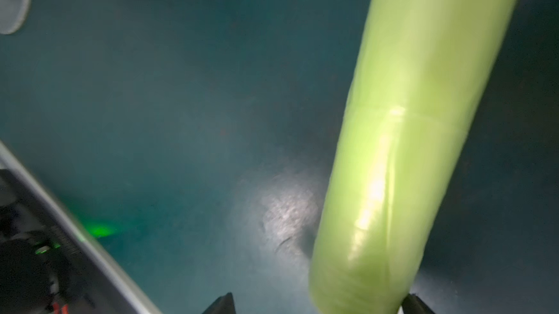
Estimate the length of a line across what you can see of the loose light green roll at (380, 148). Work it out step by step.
Physical span ~ 4.5 cm
Endpoints: (340, 134), (452, 173)
Span in pixels = sqrt((452 - 340)**2 + (173 - 134)**2) = 119 px
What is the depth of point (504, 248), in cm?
11.1
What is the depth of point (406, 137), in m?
0.074
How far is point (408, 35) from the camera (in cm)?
7.1
